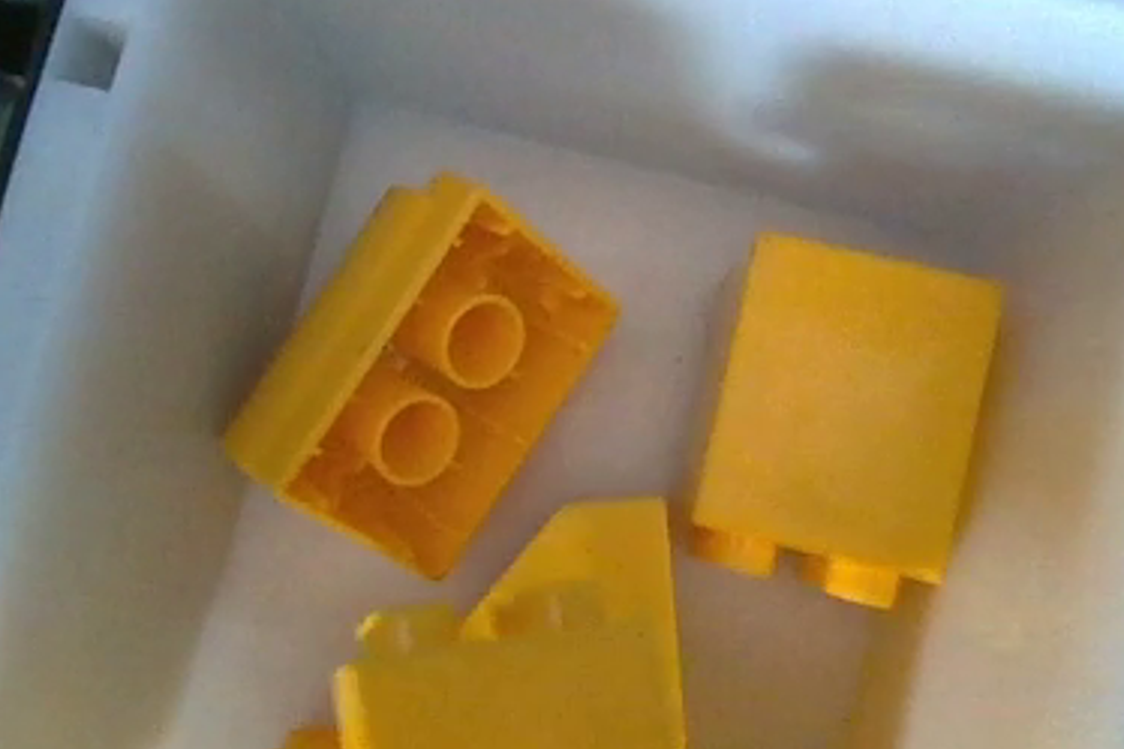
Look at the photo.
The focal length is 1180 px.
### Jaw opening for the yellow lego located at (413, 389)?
around 3.6 cm

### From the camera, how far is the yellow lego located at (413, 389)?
around 15.7 cm

